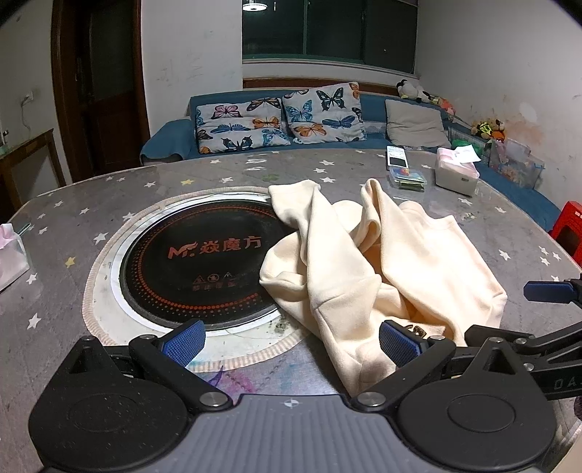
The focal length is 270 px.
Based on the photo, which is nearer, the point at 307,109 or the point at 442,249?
the point at 442,249

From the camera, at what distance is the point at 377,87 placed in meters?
2.15

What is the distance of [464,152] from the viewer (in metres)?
0.46

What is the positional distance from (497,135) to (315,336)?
247.7cm

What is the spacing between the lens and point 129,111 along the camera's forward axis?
1.74 metres

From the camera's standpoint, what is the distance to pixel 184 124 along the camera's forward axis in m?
1.49

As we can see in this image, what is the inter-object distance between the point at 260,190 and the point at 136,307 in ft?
0.87

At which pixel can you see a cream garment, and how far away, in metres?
[367,269], 0.206 metres

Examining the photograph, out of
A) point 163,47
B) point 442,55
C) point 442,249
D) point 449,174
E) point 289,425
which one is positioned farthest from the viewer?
point 442,55

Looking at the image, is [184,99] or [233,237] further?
[184,99]

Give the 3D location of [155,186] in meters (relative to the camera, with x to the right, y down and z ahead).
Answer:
(-0.257, -0.129, 0.445)

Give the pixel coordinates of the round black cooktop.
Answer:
(196, 262)

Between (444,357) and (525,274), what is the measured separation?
329mm

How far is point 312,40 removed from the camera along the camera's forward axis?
2153mm

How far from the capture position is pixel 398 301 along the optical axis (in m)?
0.20

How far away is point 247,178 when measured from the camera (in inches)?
18.00

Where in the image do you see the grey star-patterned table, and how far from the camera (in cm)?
(109,204), 39.9 cm

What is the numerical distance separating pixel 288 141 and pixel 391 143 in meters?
0.88

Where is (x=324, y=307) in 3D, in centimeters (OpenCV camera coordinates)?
(2.2, 3.7, 19.0)

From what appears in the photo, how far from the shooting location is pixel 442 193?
1.454ft
